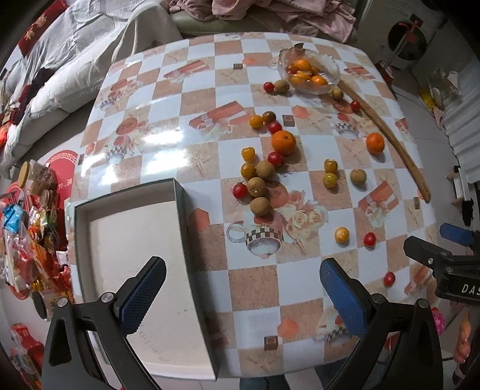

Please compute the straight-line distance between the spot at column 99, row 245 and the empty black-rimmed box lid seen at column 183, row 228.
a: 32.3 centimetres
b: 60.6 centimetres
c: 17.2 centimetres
c: 17.2 centimetres
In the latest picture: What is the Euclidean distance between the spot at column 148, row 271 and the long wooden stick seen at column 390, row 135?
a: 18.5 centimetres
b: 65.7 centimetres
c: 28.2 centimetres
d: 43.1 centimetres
d: 43.1 centimetres
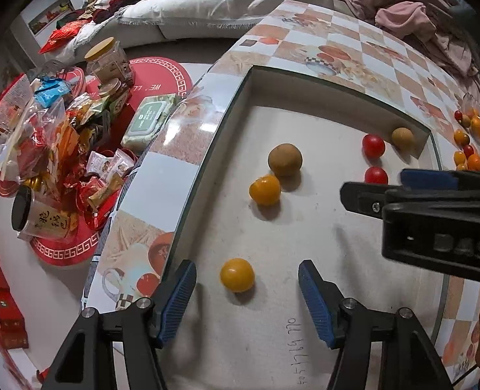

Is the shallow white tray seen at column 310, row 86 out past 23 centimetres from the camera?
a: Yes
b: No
b: No
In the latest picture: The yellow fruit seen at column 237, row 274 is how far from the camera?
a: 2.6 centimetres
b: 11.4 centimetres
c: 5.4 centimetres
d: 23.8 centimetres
b: 11.4 centimetres
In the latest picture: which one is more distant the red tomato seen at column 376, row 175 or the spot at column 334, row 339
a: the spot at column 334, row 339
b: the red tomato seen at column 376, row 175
b: the red tomato seen at column 376, row 175
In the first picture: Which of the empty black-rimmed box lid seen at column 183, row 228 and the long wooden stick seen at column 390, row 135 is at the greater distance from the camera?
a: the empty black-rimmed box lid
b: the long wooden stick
b: the long wooden stick
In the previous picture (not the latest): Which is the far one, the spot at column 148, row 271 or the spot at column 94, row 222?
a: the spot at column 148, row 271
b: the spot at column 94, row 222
b: the spot at column 94, row 222
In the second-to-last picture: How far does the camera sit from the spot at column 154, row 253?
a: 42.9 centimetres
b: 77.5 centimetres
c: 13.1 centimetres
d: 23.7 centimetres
d: 23.7 centimetres
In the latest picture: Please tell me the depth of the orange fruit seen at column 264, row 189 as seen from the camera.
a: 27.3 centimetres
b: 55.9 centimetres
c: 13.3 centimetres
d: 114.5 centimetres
c: 13.3 centimetres
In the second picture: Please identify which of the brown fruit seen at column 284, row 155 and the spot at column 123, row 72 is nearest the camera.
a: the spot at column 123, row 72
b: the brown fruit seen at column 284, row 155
b: the brown fruit seen at column 284, row 155
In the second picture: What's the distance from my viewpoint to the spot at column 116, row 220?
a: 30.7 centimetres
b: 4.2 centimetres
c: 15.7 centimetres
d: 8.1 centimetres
c: 15.7 centimetres
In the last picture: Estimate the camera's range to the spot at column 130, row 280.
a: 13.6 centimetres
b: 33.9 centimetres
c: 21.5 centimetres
a: 13.6 centimetres
